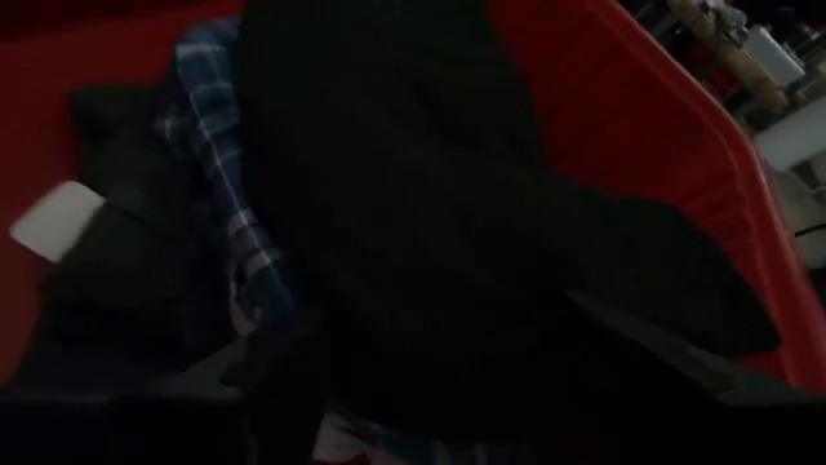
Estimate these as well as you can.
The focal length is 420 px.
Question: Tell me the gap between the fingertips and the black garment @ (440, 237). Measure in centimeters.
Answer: 2.3 centimeters

